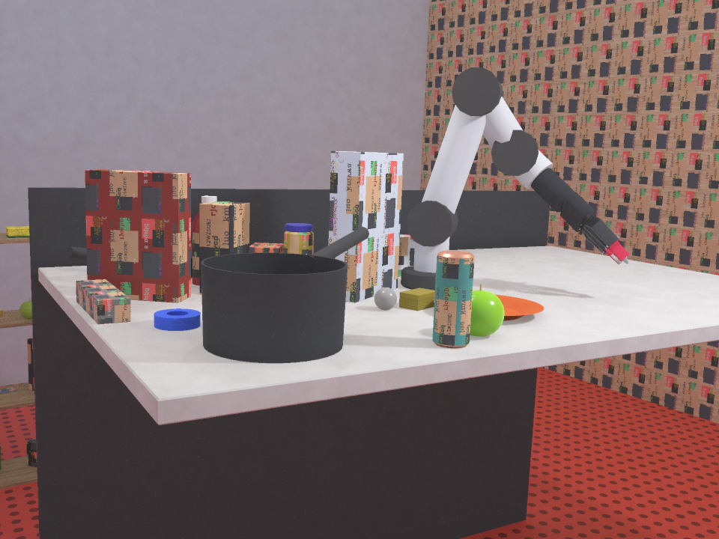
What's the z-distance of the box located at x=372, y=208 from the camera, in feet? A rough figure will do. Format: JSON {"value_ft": 5}
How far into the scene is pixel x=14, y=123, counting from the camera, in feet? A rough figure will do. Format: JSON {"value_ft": 12}
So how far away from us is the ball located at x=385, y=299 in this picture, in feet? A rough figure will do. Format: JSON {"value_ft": 4}
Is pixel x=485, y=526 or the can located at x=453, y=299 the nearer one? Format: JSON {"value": "can located at x=453, y=299"}
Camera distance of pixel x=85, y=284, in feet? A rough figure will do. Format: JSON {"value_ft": 4}
